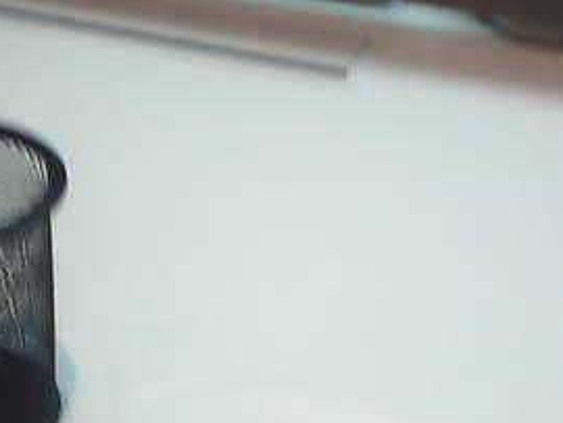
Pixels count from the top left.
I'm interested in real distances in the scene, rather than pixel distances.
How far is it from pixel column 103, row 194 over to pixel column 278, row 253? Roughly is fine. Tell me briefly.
Estimated: 10 cm.
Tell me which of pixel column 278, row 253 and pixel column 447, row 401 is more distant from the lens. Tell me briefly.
Probably pixel column 278, row 253.
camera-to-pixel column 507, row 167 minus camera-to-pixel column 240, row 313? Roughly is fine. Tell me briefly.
By about 15 cm.
